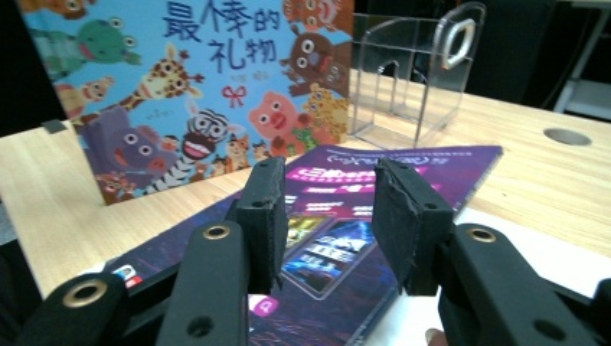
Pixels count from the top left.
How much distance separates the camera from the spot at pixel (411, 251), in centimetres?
7.8 cm

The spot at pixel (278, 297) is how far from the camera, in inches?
6.1 in

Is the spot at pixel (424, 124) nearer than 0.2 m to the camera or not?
no

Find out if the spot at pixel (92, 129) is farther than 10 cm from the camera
yes

